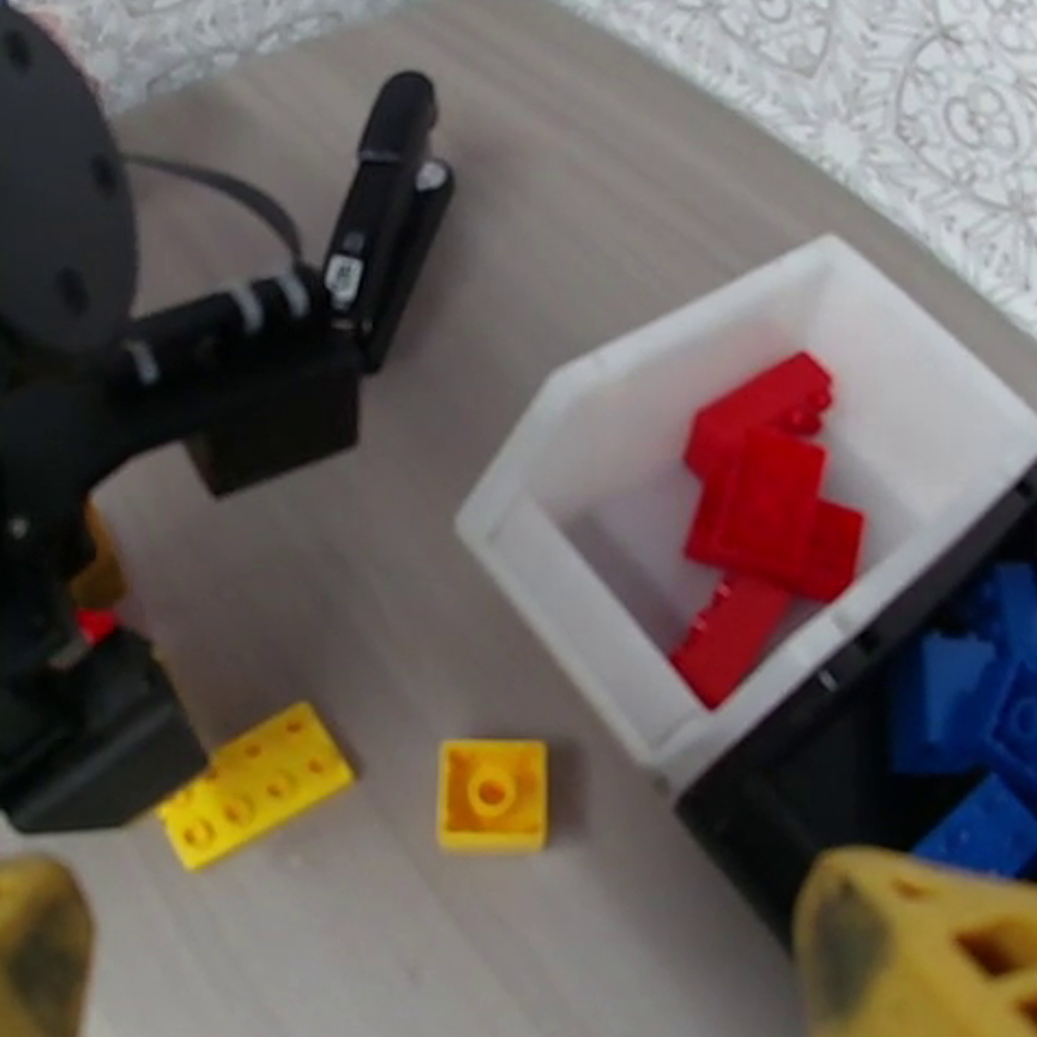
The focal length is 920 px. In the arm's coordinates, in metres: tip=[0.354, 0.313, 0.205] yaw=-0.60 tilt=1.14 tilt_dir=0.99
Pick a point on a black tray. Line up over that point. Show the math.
Black tray: pixel (811, 767)
Where the gripper would land: (482, 1015)
Offset right in the image ≈ 0.114 m
Offset up in the image ≈ 0.077 m
Image right, in the arm's axes = (cos(yaw), sin(yaw)) = (cos(-0.60), sin(-0.60)) = (0.825, -0.565)
Image up, in the arm's axes = (-sin(yaw), cos(yaw)) = (0.565, 0.825)
Move = offset right · image right + offset up · image up = 0.114 · (0.825, -0.565) + 0.077 · (0.565, 0.825) = (0.138, -0.001) m
Goal = tip + move = (0.354, 0.313) + (0.138, -0.001) = (0.492, 0.312) m
Length of the move = √(0.138² + (-0.001)²) = 0.138 m
Lined up before the move (within 0.02 m)? 0.138 ≥ 0.02, so no
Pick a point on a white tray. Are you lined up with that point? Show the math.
White tray: pixel (550, 530)
Where the gripper would land: (482, 1015)
Offset right in the image ≈ 0.024 m
Offset up in the image ≈ 0.150 m
Image right, in the arm's axes = (cos(yaw), sin(yaw)) = (cos(-0.60), sin(-0.60)) = (0.825, -0.565)
Image up, in the arm's axes = (-sin(yaw), cos(yaw)) = (0.565, 0.825)
Move = offset right · image right + offset up · image up = 0.024 · (0.825, -0.565) + 0.150 · (0.565, 0.825) = (0.105, 0.110) m
Goal = tip + move = (0.354, 0.313) + (0.105, 0.110) = (0.459, 0.423) m
Length of the move = √(0.105² + 0.110²) = 0.152 m
Lined up (within 0.02 m)? 0.152 ≥ 0.02, so no
